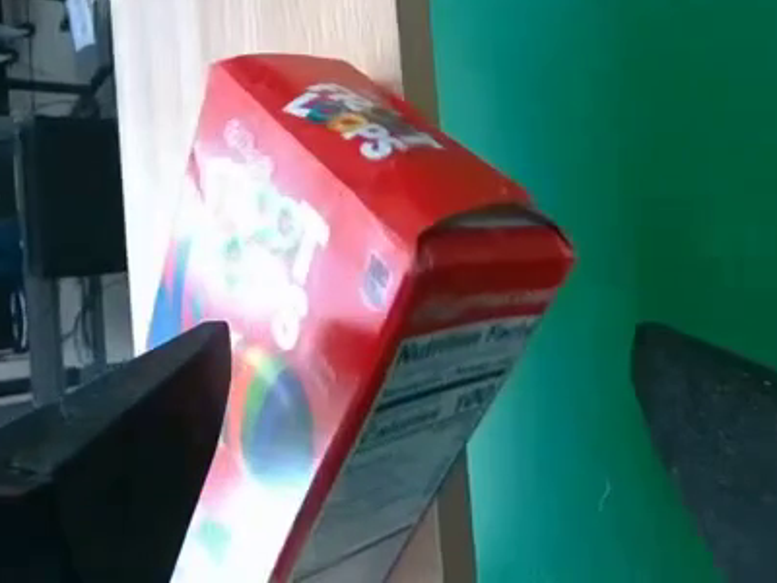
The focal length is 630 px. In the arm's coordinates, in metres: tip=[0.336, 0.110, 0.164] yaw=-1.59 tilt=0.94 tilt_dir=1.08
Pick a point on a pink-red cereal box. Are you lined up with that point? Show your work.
Pink-red cereal box: at (331, 331)
Spot straight below the gripper: (434, 349)
Error right in the picture ≈ -0.006 m
Error up in the picture ≈ 0.004 m
Picture right, in the arm's axes = (cos(yaw), sin(yaw)) = (cos(-1.59), sin(-1.59)) = (-0.019, -1.000)
Picture up, in the arm's axes = (-sin(yaw), cos(yaw)) = (1.000, -0.019)
Move = error right · picture right + error up · picture up = -0.006 · (-0.019, -1.000) + 0.004 · (1.000, -0.019) = (0.004, 0.006) m
Target = tip + move = (0.336, 0.110) + (0.004, 0.006) = (0.340, 0.116) m
Distance to move = √(0.004² + 0.006²) = 0.007 m
Lined up (within 0.02 m)? 0.007 < 0.02, so yes
